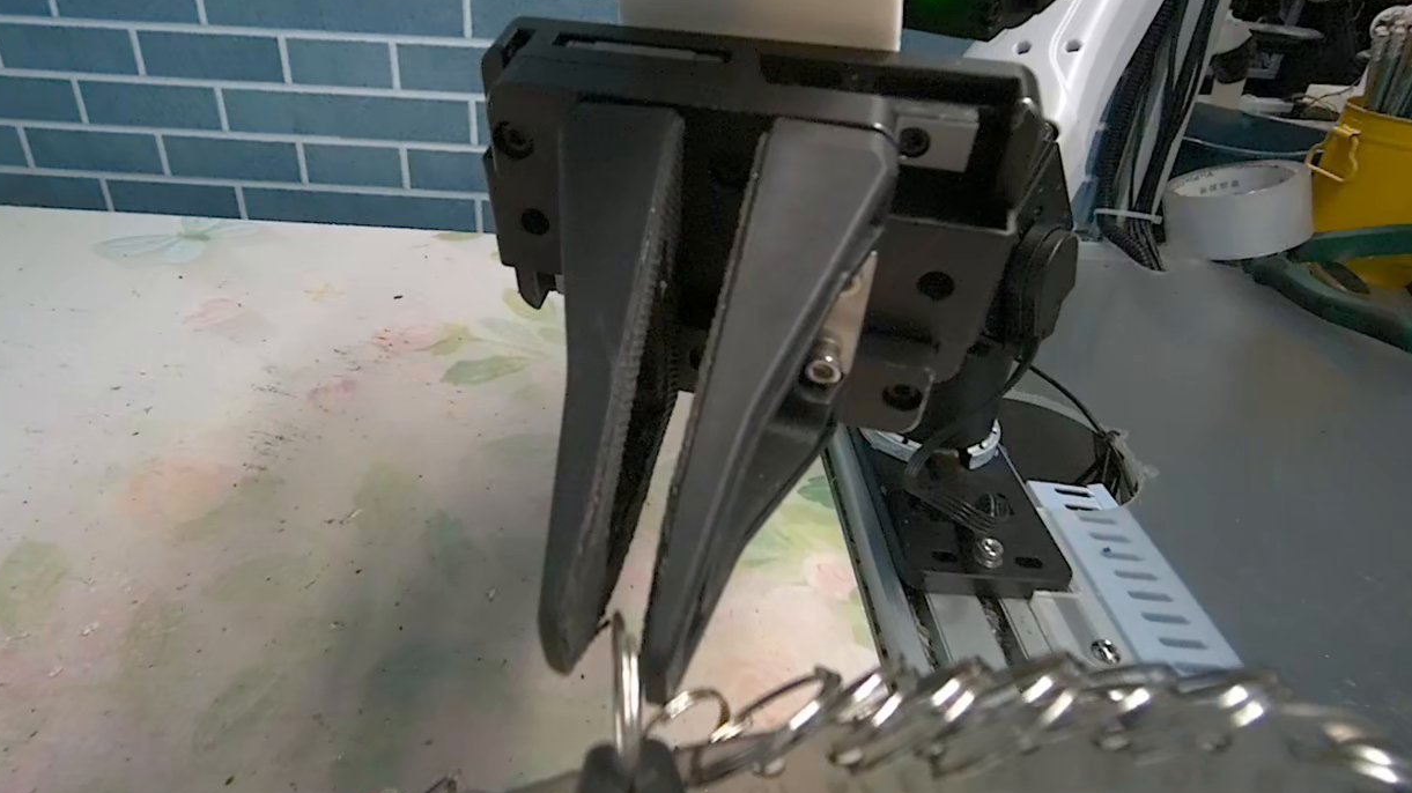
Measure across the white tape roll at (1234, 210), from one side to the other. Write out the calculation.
Real size ≈ 7.1 cm
Edges: (1232, 164), (1244, 257)
Size in pixels = √((1244 - 1232)² + (257 - 164)²) = 94 px
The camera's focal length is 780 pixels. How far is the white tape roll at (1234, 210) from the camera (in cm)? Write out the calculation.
Depth = focal length × real size / size in pixels = 780 × 7.1 / 94 = 58.9 cm
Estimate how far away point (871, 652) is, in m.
0.30
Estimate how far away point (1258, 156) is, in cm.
65.1
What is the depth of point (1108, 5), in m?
0.30
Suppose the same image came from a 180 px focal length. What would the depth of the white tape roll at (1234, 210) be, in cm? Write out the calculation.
Depth = focal length × real size / size in pixels = 180 × 7.1 / 94 = 13.6 cm
